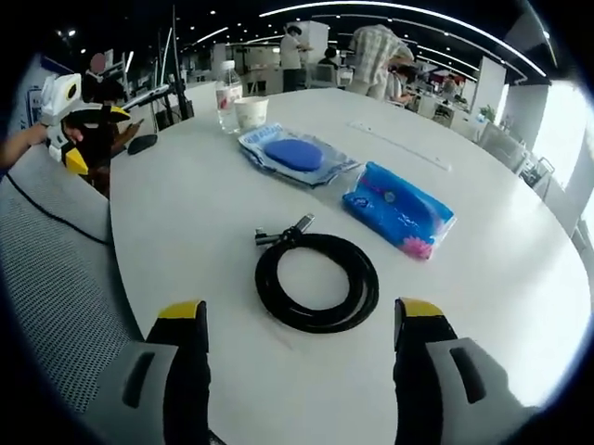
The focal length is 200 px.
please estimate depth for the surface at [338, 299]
around 6.3 in
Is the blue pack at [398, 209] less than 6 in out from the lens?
no
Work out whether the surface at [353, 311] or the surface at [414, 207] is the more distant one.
the surface at [414, 207]
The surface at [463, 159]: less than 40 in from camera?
yes
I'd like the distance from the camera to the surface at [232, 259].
around 7.3 in
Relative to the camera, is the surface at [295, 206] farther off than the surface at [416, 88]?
no
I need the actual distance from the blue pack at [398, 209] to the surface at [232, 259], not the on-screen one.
around 7.8 in
